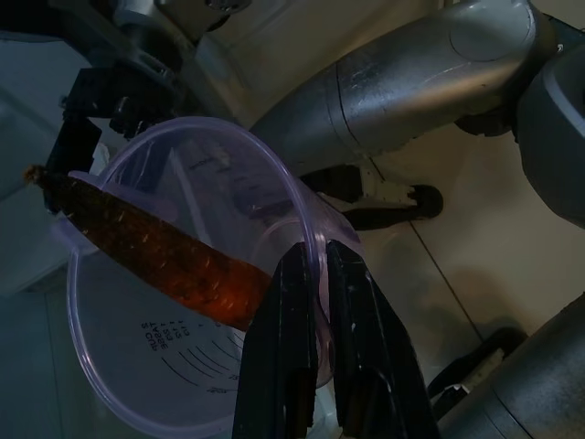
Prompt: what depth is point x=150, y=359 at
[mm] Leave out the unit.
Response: 148

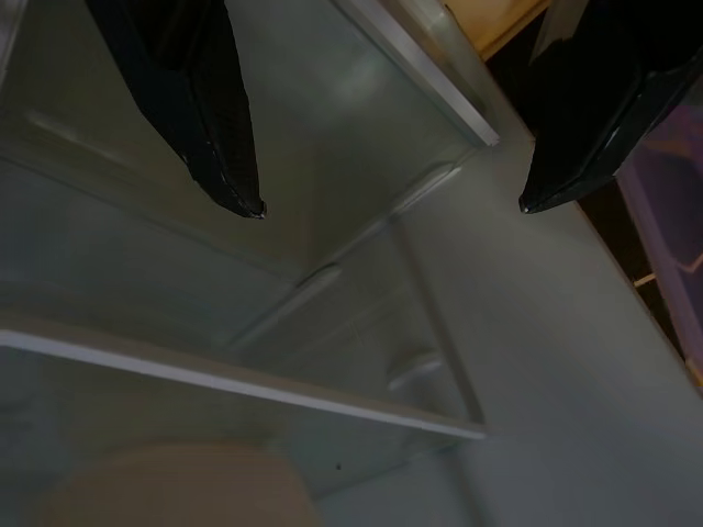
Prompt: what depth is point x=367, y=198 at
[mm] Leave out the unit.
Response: 428

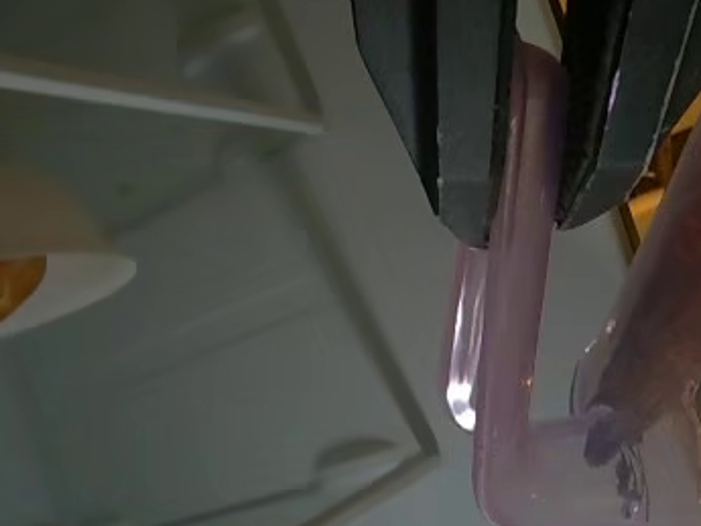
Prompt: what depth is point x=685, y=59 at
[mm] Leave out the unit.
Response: 74

